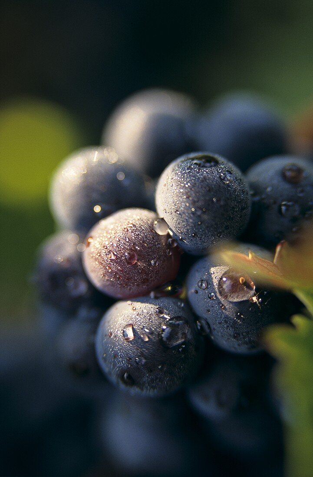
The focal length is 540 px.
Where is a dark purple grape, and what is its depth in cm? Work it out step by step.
Pixel: (233, 304)
Endpoints: (189, 270), (264, 327)
Span in the image = √((264 − 189)² + (327 − 270)²) = 94 px
Physical span ≈ 1.3 cm
Depth = focal length × physical span / span in the image = 540 × 1.3 / 94 = 7.5 cm
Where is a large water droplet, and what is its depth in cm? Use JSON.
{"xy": [235, 286], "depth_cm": 7.4}
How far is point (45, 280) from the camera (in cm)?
9.0
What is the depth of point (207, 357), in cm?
8.3
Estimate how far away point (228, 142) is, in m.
0.096
